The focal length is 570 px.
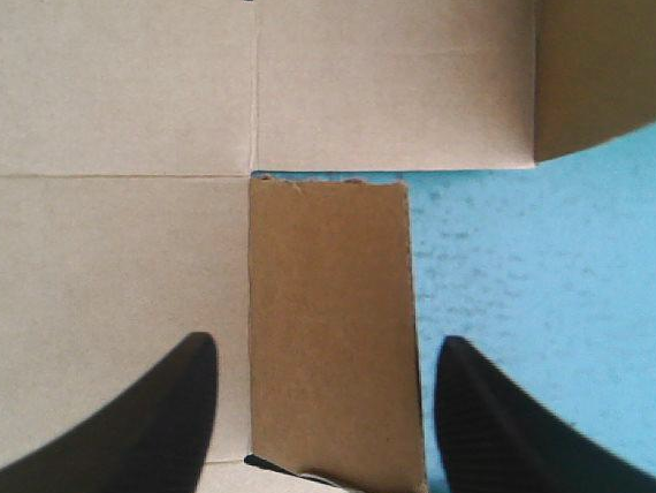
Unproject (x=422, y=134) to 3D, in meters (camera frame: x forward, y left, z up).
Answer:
(0.216, -0.036, 0.043)

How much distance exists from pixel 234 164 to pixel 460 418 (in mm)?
128

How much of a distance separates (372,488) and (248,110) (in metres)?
0.130

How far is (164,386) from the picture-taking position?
3.72 inches

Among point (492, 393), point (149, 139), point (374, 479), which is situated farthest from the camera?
point (149, 139)

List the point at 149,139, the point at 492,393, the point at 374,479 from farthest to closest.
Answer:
the point at 149,139 → the point at 374,479 → the point at 492,393

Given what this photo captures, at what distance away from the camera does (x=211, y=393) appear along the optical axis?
0.115 m

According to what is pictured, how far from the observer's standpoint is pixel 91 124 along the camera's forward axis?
0.191 metres

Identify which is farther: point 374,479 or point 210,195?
point 210,195

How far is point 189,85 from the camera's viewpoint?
19.8 centimetres

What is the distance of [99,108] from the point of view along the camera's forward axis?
0.629ft

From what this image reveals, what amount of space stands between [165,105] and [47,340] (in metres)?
0.089

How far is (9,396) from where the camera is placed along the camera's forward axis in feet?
0.624

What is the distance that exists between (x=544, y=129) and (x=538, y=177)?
1.9 cm

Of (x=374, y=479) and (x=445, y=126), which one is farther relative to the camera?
(x=445, y=126)

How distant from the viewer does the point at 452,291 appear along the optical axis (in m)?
0.222

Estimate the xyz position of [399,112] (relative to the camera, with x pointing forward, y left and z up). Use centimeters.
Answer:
(21.4, -2.7, 5.1)

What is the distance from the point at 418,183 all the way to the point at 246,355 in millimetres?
90

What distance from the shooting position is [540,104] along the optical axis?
8.71 inches

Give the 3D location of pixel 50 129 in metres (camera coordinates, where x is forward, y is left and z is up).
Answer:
(0.189, 0.093, 0.039)

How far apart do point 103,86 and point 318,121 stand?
7.5 cm

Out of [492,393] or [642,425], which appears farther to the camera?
[642,425]

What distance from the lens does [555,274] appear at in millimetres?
230
